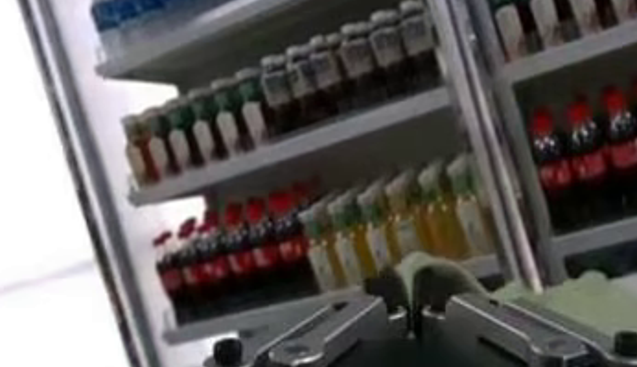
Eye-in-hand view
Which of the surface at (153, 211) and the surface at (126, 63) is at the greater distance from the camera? The surface at (153, 211).
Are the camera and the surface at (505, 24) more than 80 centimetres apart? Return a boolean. True
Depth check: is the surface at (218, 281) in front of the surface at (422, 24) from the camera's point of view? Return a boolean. False
